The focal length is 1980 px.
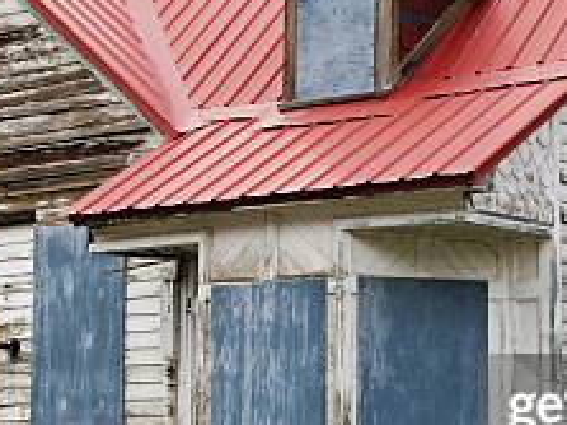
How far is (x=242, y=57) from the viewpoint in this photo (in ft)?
60.9

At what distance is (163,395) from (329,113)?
9.21 feet

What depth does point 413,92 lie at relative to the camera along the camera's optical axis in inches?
647

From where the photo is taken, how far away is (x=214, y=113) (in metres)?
17.8

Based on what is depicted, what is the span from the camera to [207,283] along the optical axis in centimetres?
1576

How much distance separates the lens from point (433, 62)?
55.2 ft

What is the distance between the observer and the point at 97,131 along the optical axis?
18106 mm

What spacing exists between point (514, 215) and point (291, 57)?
125 inches

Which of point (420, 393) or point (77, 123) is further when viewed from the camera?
point (77, 123)

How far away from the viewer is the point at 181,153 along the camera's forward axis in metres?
17.0

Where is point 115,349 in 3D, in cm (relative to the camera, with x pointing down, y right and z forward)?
(121, -147, 1746)

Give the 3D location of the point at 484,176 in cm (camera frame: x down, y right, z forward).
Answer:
(-25, 143, 1412)

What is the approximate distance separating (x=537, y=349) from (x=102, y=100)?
5.04 metres

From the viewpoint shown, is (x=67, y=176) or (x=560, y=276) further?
(x=67, y=176)

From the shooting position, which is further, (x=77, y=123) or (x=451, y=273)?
(x=77, y=123)

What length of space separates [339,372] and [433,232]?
51.7 inches

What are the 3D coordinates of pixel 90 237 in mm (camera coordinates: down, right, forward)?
(213, -1615, 16644)

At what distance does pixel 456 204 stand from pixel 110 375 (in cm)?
449

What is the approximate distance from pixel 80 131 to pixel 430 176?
5.05 metres

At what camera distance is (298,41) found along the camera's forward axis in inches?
676

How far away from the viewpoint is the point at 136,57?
1883 cm
